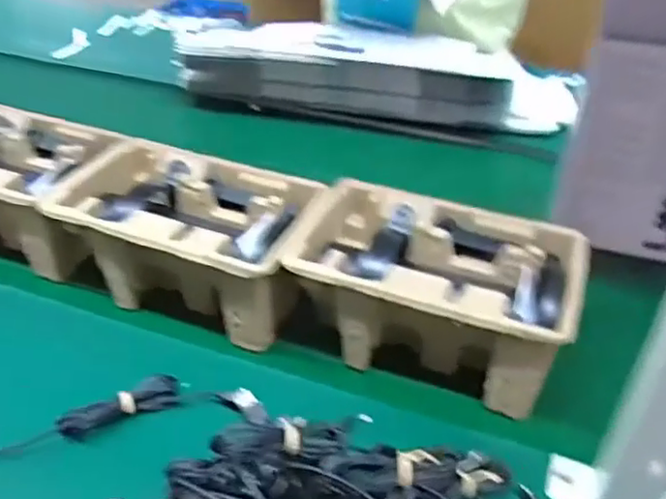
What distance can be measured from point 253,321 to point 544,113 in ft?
2.111

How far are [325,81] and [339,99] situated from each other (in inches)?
1.30

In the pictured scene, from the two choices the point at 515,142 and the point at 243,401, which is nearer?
the point at 243,401

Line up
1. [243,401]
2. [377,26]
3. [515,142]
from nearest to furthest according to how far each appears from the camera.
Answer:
[243,401]
[515,142]
[377,26]

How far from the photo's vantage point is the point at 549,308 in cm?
49.2

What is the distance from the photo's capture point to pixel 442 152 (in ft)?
4.005

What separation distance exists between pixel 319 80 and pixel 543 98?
0.359 m

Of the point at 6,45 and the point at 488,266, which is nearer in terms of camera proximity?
the point at 488,266

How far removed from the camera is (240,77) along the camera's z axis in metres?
1.008

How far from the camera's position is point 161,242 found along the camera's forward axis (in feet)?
1.796

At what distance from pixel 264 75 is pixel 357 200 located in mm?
475

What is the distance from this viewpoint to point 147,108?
4.231ft

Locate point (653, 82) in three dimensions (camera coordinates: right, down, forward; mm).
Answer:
(309, -161, 627)

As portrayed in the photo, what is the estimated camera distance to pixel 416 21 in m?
1.178

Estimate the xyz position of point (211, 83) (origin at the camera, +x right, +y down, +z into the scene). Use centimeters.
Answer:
(-19.0, -25.9, 101.5)

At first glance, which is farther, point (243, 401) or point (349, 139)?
point (349, 139)

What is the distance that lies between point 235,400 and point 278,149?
2.928 ft

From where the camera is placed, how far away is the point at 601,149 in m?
0.681

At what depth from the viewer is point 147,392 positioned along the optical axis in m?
0.521

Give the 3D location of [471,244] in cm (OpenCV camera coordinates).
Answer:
(12.4, -0.5, 58.3)

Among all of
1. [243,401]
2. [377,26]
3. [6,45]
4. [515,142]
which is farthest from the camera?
[6,45]

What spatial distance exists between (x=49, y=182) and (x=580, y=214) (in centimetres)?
55.3

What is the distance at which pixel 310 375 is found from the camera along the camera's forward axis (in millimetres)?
591
